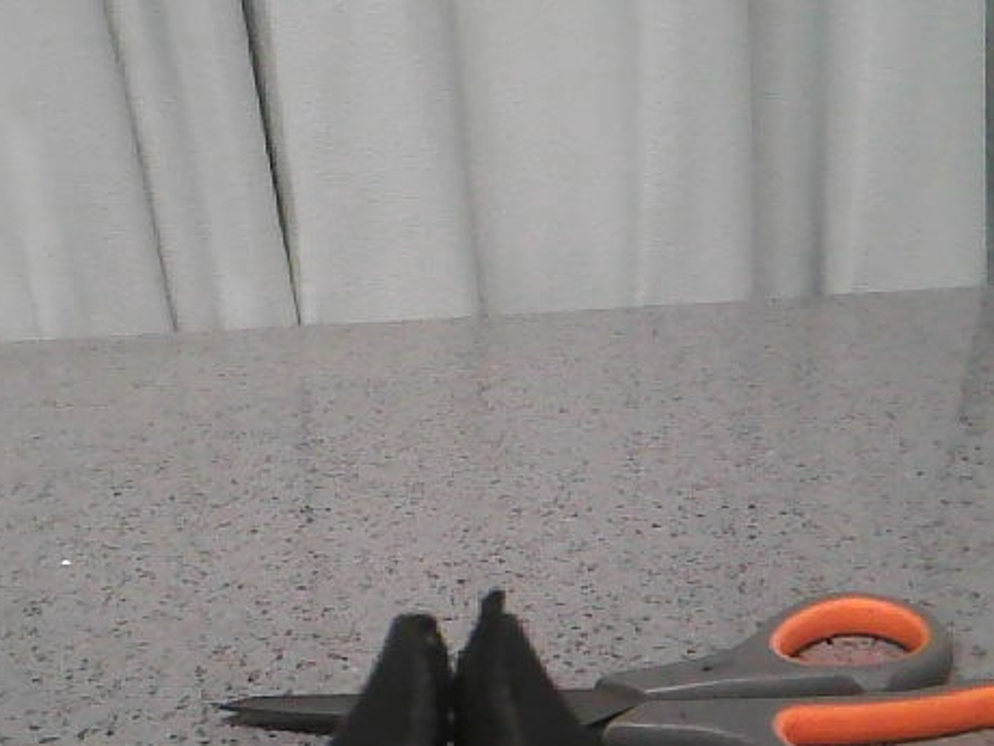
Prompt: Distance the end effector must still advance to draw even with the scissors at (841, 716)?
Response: Around 11.0 cm.

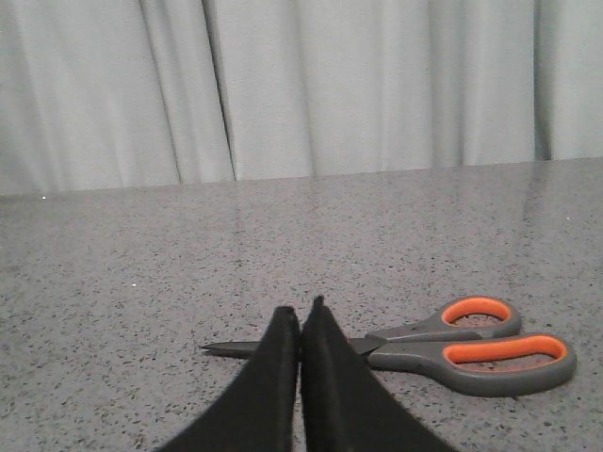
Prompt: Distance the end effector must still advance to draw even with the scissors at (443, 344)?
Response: Around 11.4 cm.

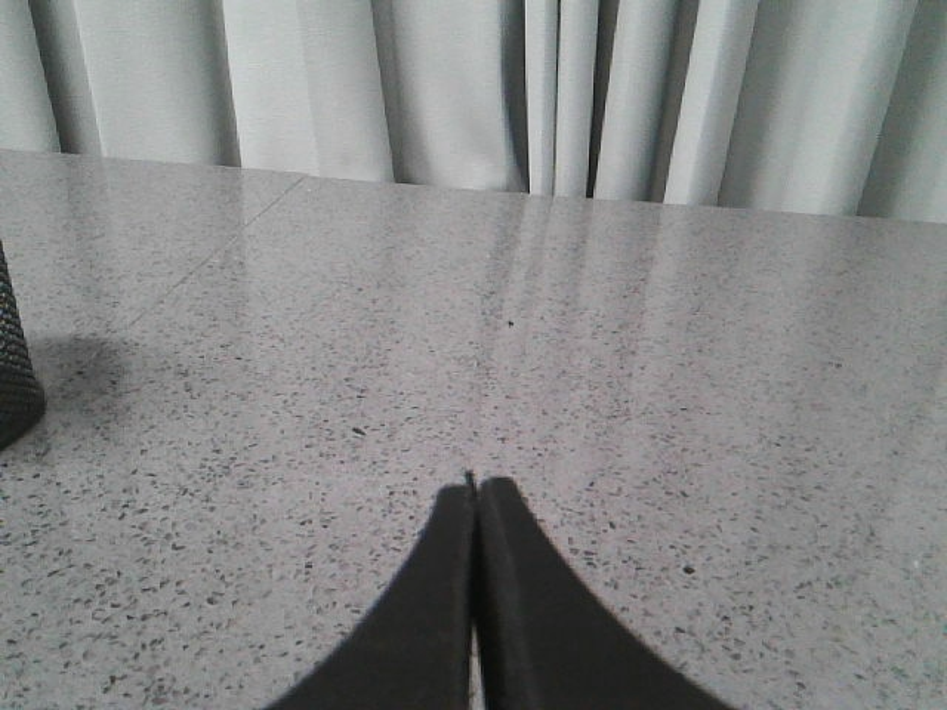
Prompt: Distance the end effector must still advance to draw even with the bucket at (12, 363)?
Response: Around 14.3 cm.

